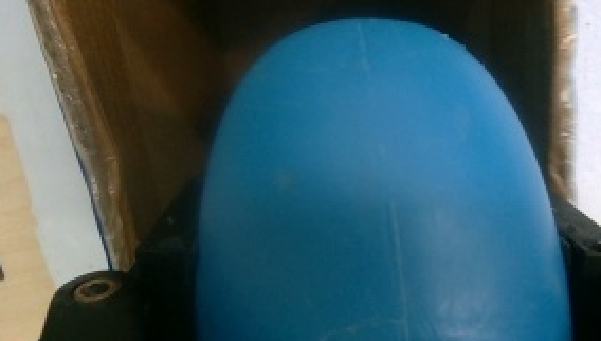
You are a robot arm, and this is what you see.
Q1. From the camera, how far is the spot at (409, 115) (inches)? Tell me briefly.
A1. The estimated depth of the spot at (409, 115) from the camera is 2.9 inches.

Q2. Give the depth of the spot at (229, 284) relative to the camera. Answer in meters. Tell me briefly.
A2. The spot at (229, 284) appears at a camera distance of 0.070 meters.

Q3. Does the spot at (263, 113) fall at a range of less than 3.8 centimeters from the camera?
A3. No

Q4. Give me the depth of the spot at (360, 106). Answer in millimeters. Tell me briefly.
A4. The spot at (360, 106) is at a depth of 74 millimeters.

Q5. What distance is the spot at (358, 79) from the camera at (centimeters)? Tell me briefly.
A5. Seen from the camera, the spot at (358, 79) lies at a depth of 7.7 centimeters.

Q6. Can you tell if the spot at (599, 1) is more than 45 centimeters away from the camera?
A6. No

